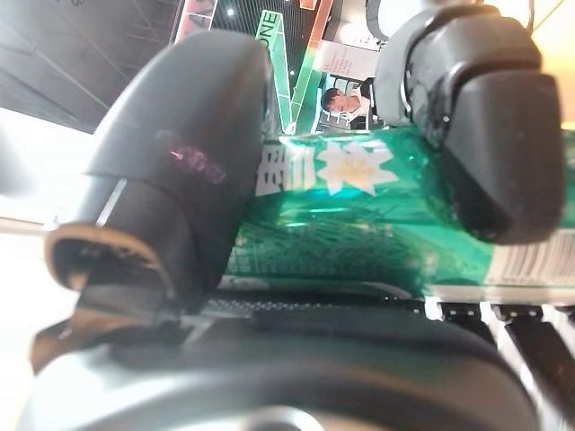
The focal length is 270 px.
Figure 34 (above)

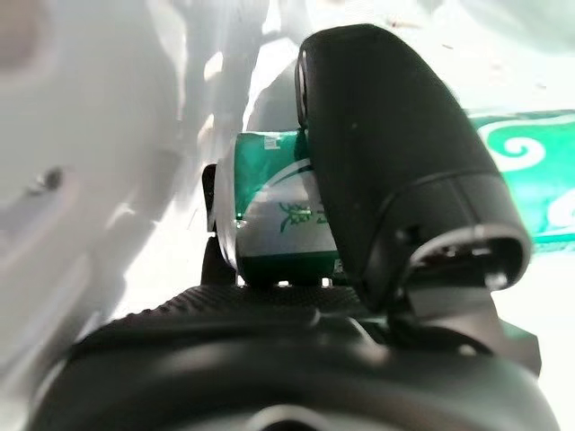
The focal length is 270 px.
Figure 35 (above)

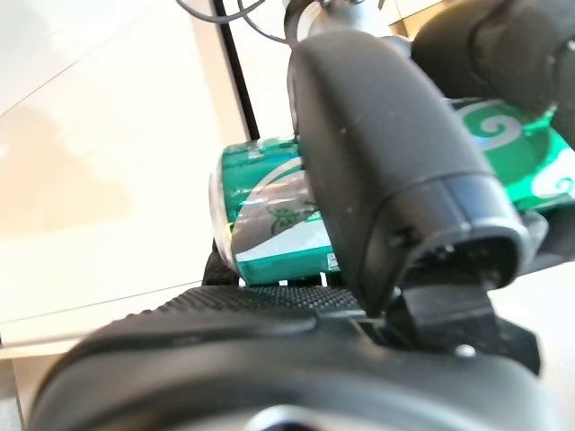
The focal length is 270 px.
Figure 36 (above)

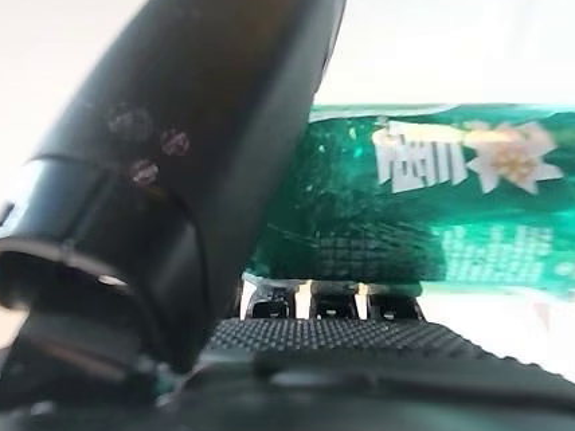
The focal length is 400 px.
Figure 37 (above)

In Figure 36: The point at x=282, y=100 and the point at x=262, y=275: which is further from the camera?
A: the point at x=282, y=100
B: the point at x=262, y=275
A

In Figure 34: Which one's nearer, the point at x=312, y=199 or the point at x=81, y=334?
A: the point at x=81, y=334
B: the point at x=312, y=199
A

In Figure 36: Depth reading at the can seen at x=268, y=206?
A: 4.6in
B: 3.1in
B

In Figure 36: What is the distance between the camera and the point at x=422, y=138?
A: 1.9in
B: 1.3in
A

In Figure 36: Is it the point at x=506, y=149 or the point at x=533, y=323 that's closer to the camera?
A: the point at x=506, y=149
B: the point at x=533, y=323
A

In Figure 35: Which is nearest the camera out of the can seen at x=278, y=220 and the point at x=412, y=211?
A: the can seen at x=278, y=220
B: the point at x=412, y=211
B

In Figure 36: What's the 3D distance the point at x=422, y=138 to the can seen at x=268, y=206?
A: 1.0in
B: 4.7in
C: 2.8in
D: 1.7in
D

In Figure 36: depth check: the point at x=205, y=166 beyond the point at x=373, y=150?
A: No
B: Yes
B

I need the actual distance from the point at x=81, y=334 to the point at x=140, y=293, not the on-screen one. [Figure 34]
0.5in.

